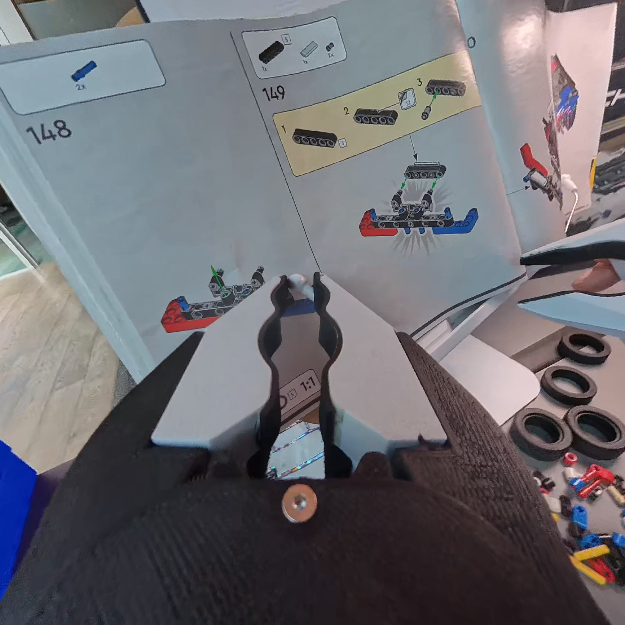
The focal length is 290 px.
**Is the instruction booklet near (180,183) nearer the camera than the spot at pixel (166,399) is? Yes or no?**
No

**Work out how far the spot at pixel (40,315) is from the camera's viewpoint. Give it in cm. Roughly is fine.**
212 cm

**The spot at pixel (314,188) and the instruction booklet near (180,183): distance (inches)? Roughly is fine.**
3 in

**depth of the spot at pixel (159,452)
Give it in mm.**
61 mm

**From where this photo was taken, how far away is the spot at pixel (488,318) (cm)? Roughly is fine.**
42 cm

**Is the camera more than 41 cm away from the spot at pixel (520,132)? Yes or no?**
No

